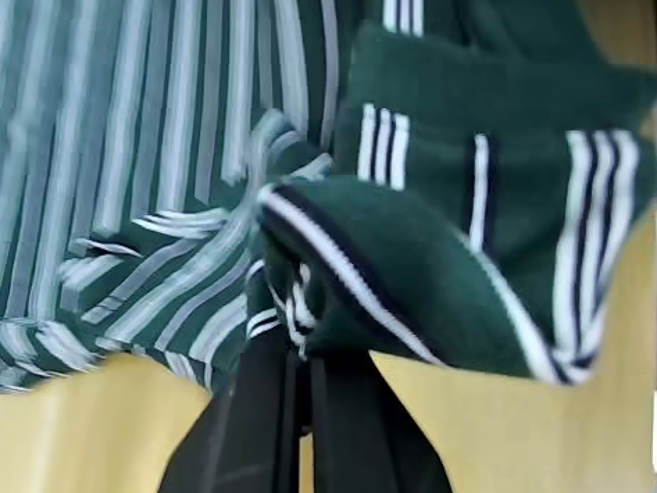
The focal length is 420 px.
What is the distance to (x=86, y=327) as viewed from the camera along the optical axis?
0.193m

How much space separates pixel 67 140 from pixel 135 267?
0.098 m

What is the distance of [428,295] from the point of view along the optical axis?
0.068 metres

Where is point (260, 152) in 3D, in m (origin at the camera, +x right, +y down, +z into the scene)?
(-0.029, -0.040, 0.183)

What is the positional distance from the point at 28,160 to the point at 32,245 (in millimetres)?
54

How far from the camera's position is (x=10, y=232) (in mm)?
224

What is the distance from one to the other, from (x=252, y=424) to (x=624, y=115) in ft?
0.530

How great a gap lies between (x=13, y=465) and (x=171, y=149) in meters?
0.179

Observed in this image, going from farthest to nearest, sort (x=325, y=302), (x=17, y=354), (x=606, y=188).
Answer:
(x=17, y=354), (x=606, y=188), (x=325, y=302)

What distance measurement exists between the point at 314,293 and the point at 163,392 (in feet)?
0.479

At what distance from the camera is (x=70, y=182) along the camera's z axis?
224 mm

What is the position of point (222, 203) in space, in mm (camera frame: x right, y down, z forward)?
(-47, -19, 185)

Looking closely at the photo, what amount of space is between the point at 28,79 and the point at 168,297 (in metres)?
0.185

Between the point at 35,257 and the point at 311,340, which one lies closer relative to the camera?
the point at 311,340

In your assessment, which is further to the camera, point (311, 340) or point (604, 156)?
point (604, 156)

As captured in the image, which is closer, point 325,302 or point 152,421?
point 325,302

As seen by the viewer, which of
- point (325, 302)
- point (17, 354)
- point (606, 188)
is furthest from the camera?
point (17, 354)

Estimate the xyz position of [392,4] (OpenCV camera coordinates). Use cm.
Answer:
(2.5, -9.7, 18.5)

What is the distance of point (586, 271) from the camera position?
0.470 feet

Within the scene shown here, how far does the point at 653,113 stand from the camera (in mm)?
159

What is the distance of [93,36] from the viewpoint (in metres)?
0.252

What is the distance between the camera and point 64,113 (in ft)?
0.790

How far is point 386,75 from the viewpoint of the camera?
0.176 m
